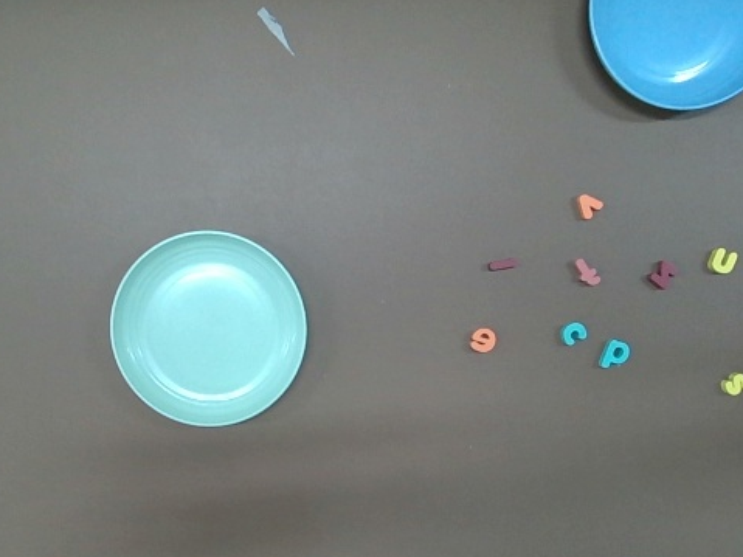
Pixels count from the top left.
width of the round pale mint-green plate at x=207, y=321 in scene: 19.7 centimetres
